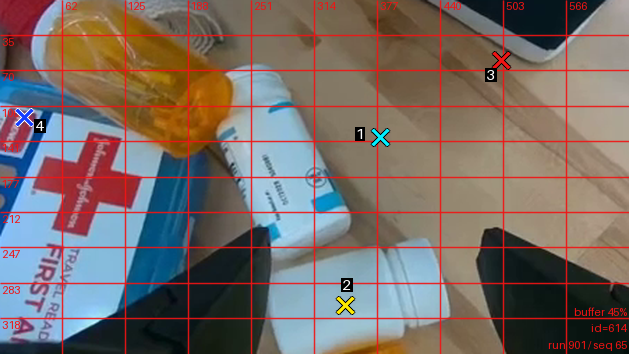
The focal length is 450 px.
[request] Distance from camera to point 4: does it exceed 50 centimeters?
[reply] no
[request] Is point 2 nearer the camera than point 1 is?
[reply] yes
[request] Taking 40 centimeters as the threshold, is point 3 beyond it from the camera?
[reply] no
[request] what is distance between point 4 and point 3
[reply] 23.2 centimeters
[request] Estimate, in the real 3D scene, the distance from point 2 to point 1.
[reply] 9.3 centimeters
